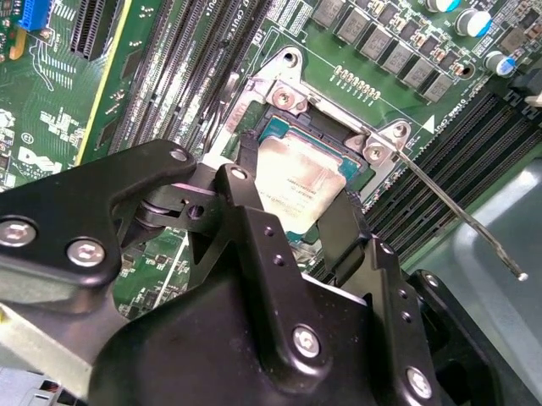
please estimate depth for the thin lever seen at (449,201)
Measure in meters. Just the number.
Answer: 0.113
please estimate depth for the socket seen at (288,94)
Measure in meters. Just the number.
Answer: 0.131
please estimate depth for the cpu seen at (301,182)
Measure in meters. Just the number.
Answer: 0.149
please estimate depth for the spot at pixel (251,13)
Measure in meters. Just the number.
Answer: 0.119
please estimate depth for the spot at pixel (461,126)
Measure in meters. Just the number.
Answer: 0.141
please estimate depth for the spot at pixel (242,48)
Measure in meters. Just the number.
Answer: 0.126
